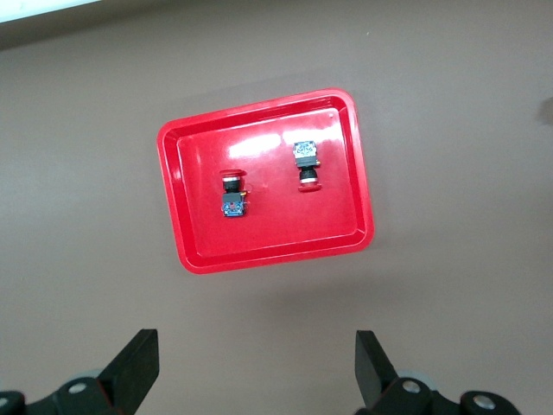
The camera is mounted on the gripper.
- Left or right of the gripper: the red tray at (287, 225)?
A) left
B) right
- B
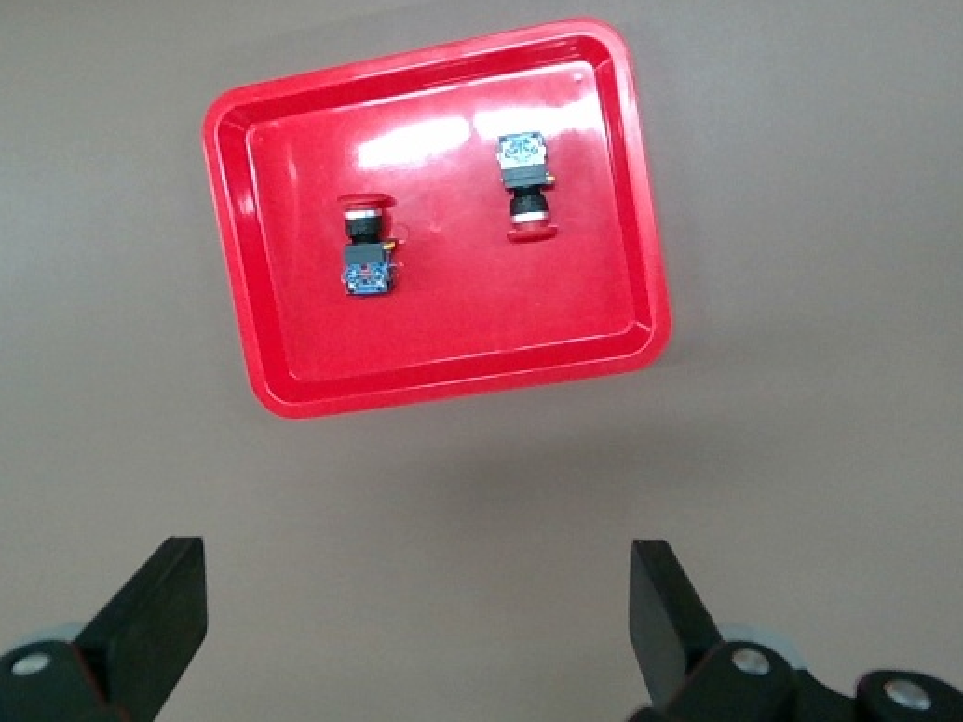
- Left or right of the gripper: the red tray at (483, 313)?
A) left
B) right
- B
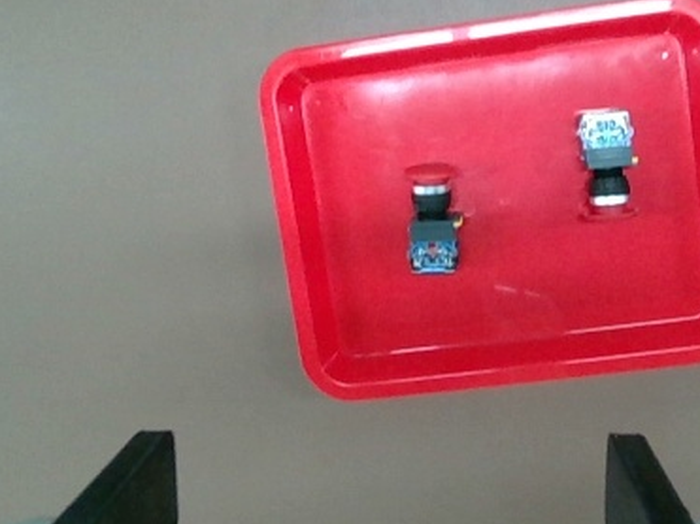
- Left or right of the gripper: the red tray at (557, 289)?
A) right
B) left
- A
